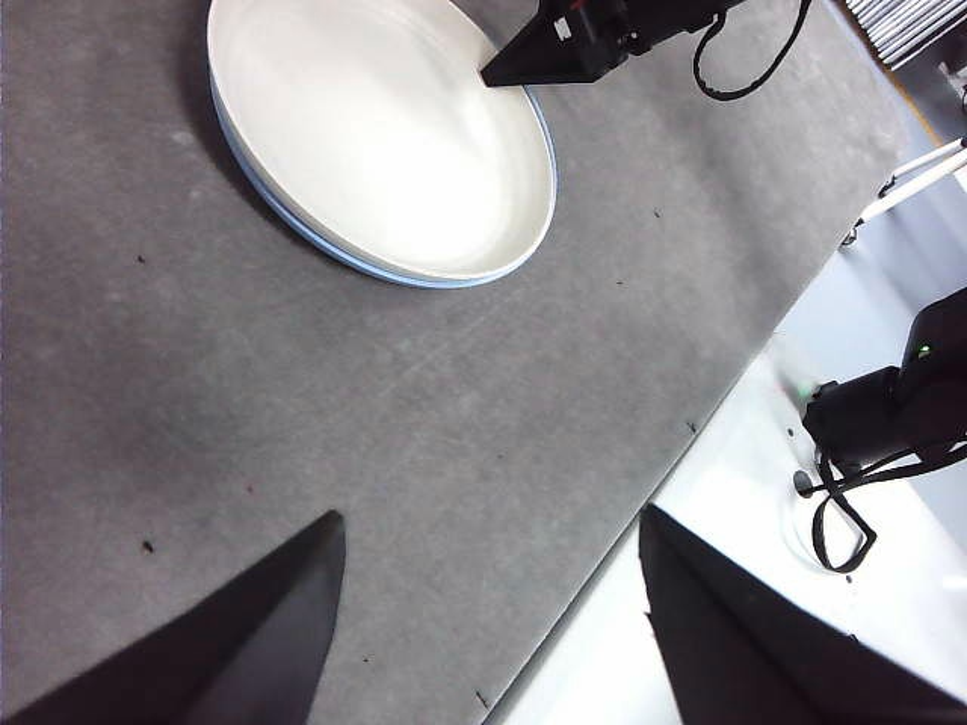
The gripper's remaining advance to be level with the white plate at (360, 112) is 305mm.
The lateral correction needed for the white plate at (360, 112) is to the left.
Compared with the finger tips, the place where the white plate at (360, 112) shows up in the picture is higher.
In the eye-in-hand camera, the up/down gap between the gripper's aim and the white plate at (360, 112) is 68mm up.
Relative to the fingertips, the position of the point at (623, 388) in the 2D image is higher.
